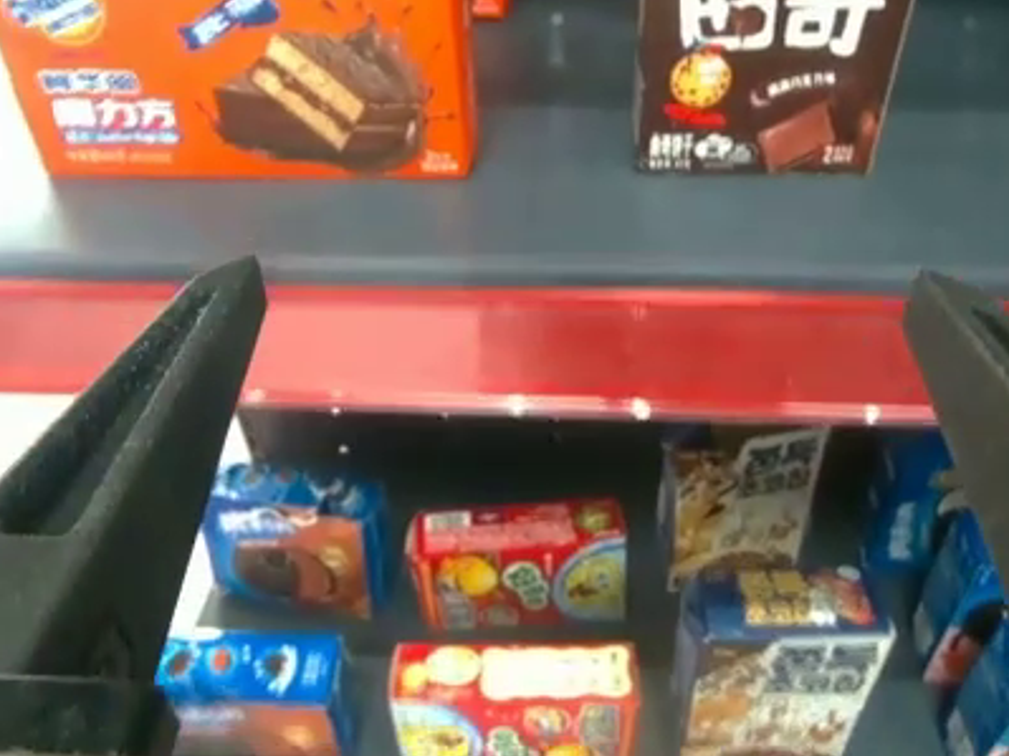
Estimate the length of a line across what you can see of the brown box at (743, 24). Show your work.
Actual span ≈ 9.1 cm
Edges: (641, 24), (906, 24)
Span in the image = 906 − 641 = 265 px
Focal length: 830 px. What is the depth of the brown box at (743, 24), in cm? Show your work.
Depth = focal length × actual span ÷ span in the image = 830 × 9.1 ÷ 265 = 28.5 cm
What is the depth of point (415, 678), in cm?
49.1
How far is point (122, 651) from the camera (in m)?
0.080
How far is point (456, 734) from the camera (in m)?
0.498
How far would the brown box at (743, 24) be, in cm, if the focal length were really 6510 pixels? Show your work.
Depth = focal length × actual span ÷ span in the image = 6510 × 9.1 ÷ 265 = 223.6 cm
